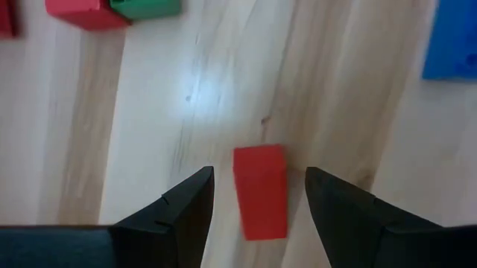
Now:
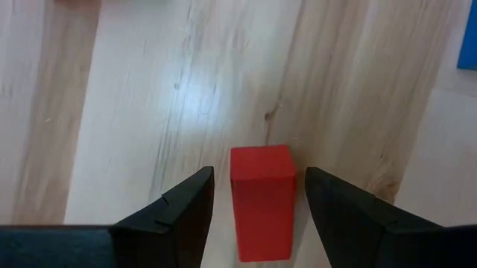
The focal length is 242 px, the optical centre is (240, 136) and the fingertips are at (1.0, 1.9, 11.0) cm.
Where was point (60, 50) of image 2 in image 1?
[93, 71]
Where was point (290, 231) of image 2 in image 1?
[283, 214]
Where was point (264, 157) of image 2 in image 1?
[261, 154]
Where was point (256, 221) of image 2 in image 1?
[255, 206]
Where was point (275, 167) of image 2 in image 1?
[270, 163]
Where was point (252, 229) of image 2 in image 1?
[252, 213]
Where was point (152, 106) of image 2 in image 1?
[169, 115]
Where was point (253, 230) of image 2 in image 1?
[253, 213]
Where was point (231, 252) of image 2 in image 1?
[236, 232]
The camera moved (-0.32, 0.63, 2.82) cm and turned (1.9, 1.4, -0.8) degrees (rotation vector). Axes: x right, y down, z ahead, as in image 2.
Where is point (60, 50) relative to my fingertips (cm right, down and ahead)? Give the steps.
Match in image 1: (93, 71)
Lens distortion: small
With the camera's turn undone = (93, 71) rotated by (-1.9, -1.4, 0.8) degrees = (87, 77)
Parallax in x = 87 - 60 = 27 px
Pixels from centre = 87 - 240 = -153 px
Depth = (focal length * move right - pixels from centre * move ahead) / parallax = (242 * (-0.32) - (-153) * 2.82) / 27 = (-77.44 - (-431.46)) / 27 = 354.02 / 27 = 13.1 cm
Right of the camera: about -9.9 cm
Down from the camera: about -4.7 cm
Offset = (right, down, depth) - fingertips = (-9.9, -4.7, 13.1) - (1.0, 1.9, 11.0) = (-10.9, -6.6, 2.1) cm
Would the fingertips close on that exact spot? no
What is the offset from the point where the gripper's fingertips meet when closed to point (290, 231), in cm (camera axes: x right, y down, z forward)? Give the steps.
Match in image 1: (283, 214)
Lens distortion: small
With the camera's turn undone = (283, 214) rotated by (-1.9, -1.4, 0.8) degrees = (276, 223)
Parallax in x = 276 - 290 = -14 px
Pixels from centre = 276 - 240 = 36 px
Depth = (focal length * move right - pixels from centre * move ahead) / parallax = (242 * (-0.32) - 36 * 2.82) / (-14) = (-77.44 - 101.52) / (-14) = -178.96 / (-14) = 12.8 cm
Right of the camera = (x - centre x) * depth / focal length = (290 - 240) * 12.8 / 242 = 2.6 cm
Down from the camera = (y - centre y) * depth / focal length = (231 - 136) * 12.8 / 242 = 5.0 cm
Offset = (right, down, depth) - fingertips = (2.6, 5.0, 12.8) - (1.0, 1.9, 11.0) = (1.6, 3.1, 1.8) cm
Would the fingertips close on that exact spot? no
